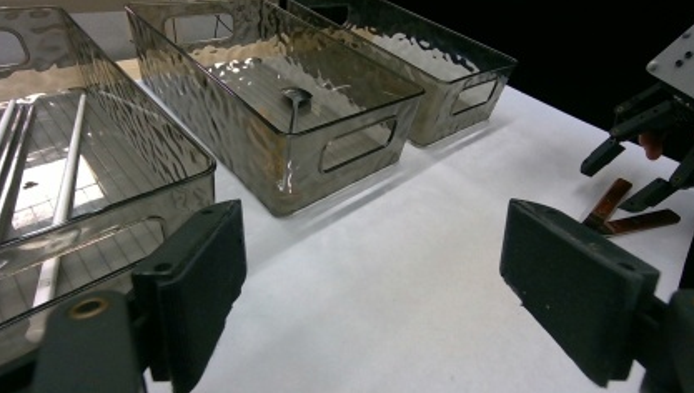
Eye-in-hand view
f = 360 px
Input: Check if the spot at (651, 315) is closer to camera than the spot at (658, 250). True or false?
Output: true
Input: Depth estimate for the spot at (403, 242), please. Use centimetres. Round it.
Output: 28 centimeters
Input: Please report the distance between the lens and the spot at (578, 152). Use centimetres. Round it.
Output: 44 centimeters
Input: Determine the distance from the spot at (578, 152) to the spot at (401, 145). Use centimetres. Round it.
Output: 26 centimeters
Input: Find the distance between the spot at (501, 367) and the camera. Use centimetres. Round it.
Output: 22 centimeters
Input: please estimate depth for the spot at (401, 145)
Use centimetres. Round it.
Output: 34 centimeters
